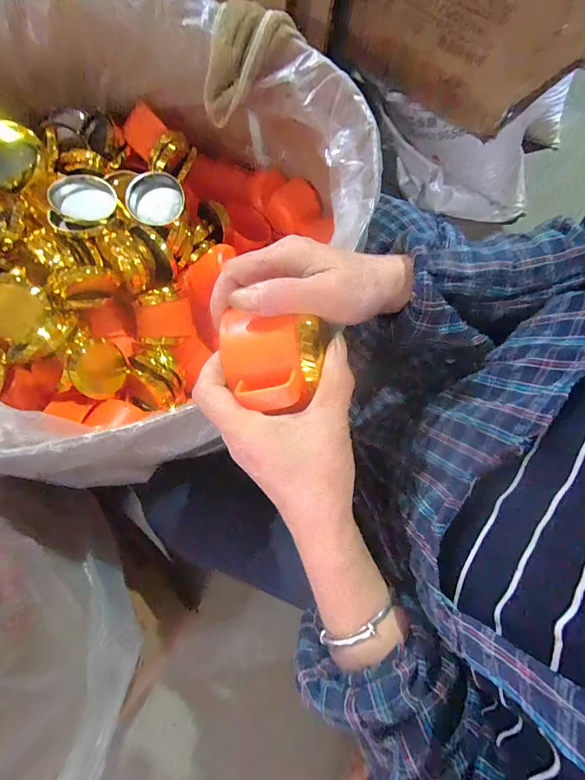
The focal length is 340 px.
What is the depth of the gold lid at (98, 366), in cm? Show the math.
Opposite edges: (68, 370), (128, 370)
Actual size: about 8.7 cm
Size in pixels = 128 - 68 = 60 px
Depth = focal length * actual size / size in pixels = 340 * 8.7 / 60 = 49.3 cm
